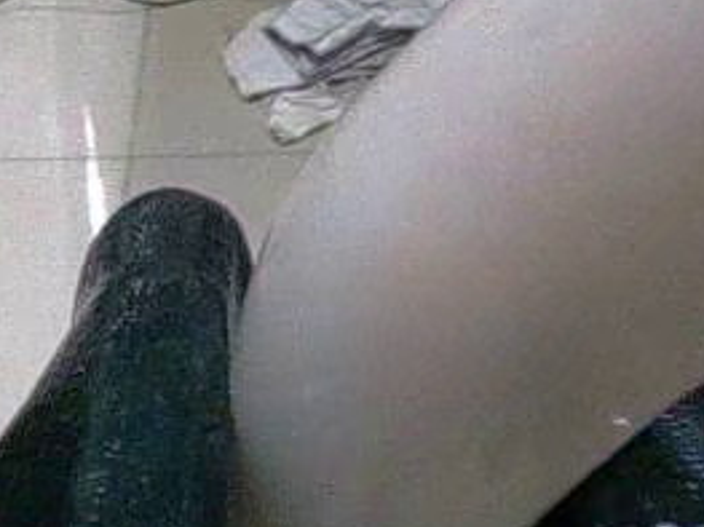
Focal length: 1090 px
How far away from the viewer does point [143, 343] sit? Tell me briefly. Roughly 0.064 m.
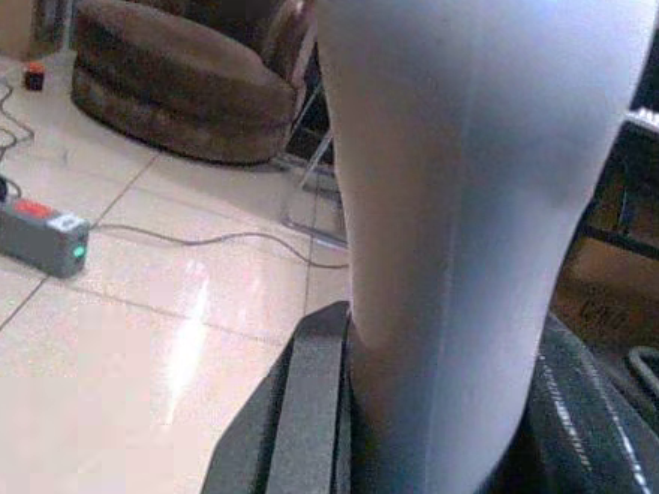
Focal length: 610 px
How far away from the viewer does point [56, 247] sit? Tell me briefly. Roughly 1.172 m.
